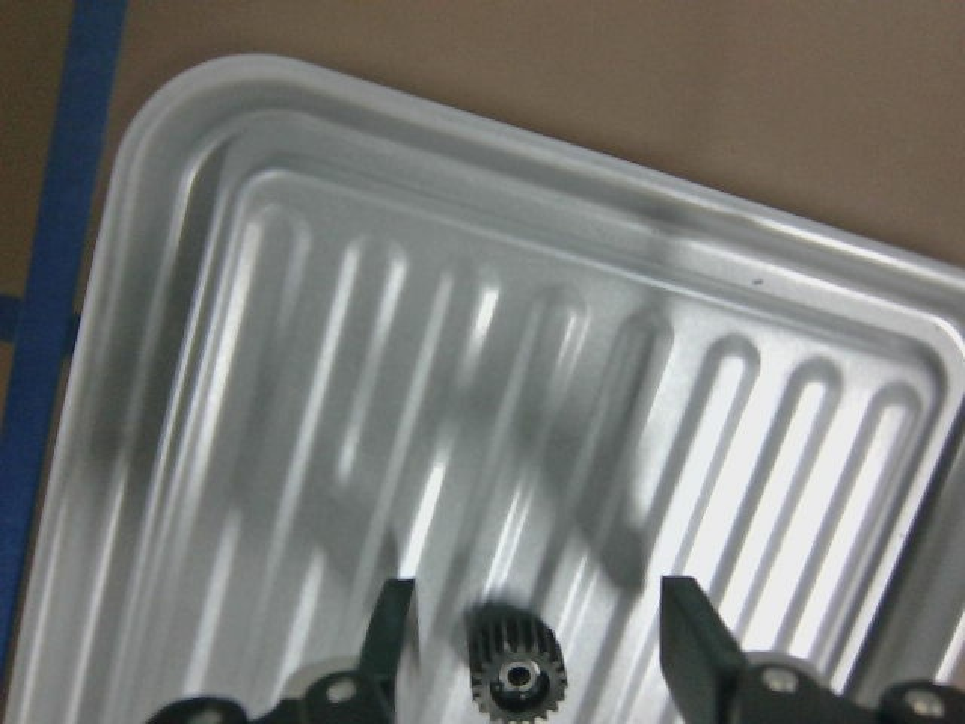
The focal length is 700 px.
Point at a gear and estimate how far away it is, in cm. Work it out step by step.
Location: (517, 670)
Edges: (469, 663), (563, 663)
Span in pixels = 563 − 469 = 94 px
Actual span ≈ 2.1 cm
Distance from the camera = focal length × actual span ÷ span in pixels = 700 × 2.1 ÷ 94 = 15.6 cm
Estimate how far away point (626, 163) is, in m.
0.141
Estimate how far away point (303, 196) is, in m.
0.143
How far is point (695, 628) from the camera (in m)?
0.129
